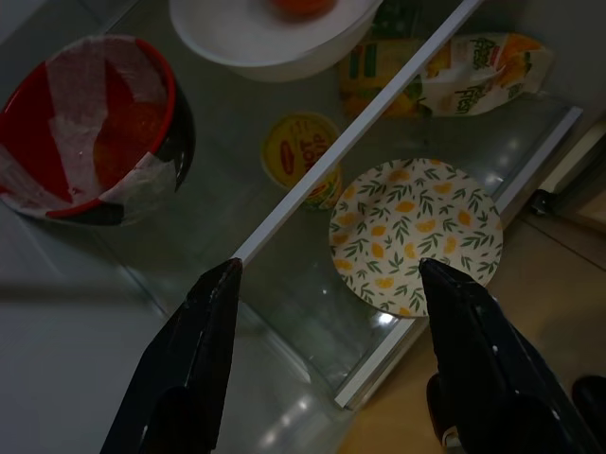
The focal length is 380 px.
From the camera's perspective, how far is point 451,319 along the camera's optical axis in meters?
0.09

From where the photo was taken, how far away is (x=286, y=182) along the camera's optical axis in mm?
316

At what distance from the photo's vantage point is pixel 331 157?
0.683ft

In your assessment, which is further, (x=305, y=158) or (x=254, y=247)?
(x=305, y=158)

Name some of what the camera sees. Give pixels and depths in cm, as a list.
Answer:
- white bowl (270, 27): 22.9 cm
- yellow tub (303, 151): 31.9 cm

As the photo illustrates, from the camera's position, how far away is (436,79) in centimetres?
30.1

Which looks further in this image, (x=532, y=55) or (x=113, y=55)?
(x=532, y=55)

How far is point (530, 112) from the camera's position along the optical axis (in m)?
0.34

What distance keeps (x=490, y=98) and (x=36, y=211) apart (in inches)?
13.16

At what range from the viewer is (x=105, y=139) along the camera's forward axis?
210 millimetres

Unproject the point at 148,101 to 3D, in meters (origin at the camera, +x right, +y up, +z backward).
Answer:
(-0.087, 0.070, -0.207)

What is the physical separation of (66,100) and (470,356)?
22.9cm

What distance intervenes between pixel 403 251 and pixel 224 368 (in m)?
0.24

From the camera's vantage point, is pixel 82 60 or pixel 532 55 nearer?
pixel 82 60

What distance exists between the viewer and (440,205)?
1.032 feet

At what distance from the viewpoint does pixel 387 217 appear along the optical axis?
0.32 m

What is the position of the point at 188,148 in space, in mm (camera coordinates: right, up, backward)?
(-59, 41, -189)

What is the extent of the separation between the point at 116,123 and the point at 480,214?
271 millimetres
